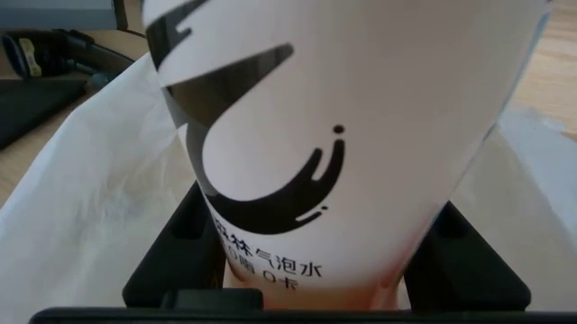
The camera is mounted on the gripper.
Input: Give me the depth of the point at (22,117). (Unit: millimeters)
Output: 281
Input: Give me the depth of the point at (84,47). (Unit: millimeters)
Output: 377
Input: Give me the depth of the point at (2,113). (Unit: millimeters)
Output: 279
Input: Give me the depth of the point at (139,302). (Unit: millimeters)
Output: 63
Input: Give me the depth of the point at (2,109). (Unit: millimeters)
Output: 283
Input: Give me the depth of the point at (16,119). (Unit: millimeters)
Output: 278
